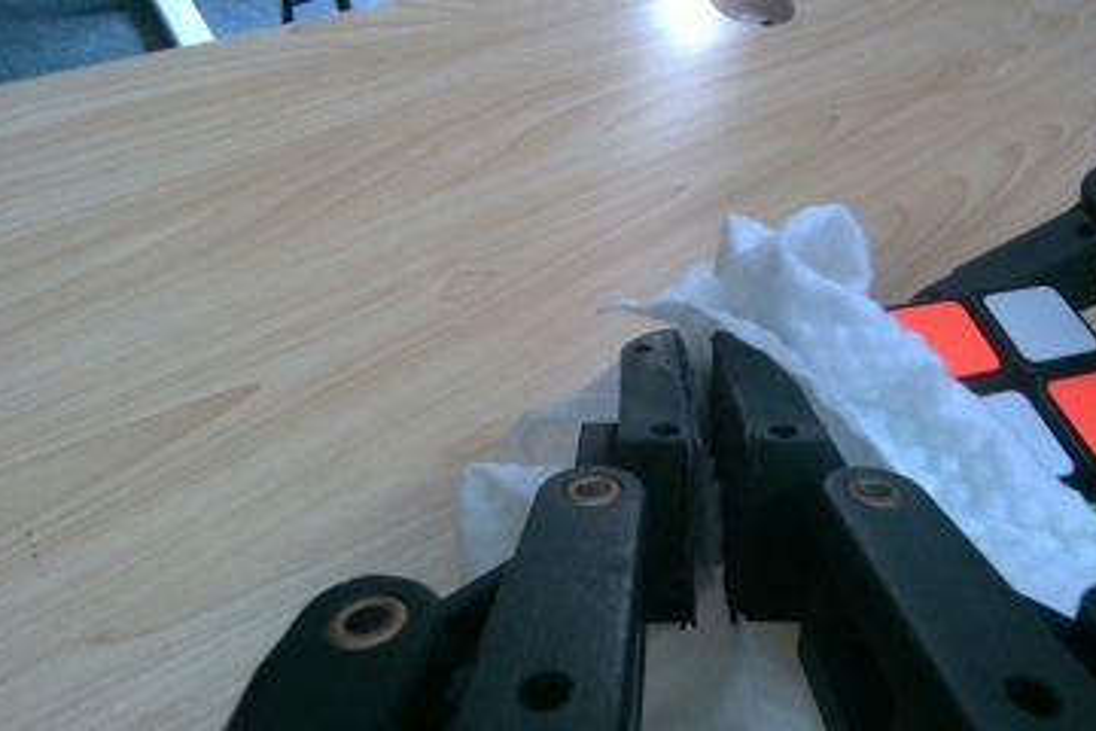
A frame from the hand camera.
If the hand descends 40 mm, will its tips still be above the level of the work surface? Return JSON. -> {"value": true}
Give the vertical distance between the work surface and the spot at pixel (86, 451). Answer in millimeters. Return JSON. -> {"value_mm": 0}
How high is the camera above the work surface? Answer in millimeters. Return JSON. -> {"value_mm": 178}
